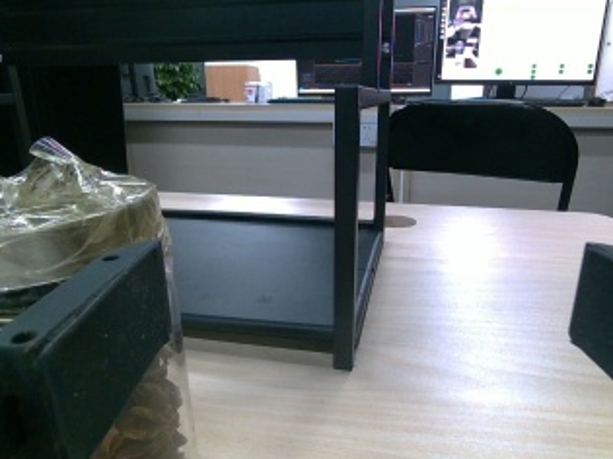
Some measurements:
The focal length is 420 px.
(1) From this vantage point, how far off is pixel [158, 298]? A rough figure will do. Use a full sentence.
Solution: Pixel [158, 298] lies at roughly 3 in from the camera.
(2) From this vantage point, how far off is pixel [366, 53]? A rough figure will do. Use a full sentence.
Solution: Pixel [366, 53] lies at roughly 10 in from the camera.
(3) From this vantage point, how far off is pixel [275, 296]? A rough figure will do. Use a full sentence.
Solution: Pixel [275, 296] lies at roughly 11 in from the camera.
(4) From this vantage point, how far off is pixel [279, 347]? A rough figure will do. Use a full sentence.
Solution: Pixel [279, 347] lies at roughly 9 in from the camera.
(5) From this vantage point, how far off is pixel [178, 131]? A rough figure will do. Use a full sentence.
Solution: Pixel [178, 131] lies at roughly 77 in from the camera.
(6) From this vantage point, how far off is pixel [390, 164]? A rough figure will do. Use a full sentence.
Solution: Pixel [390, 164] lies at roughly 46 in from the camera.
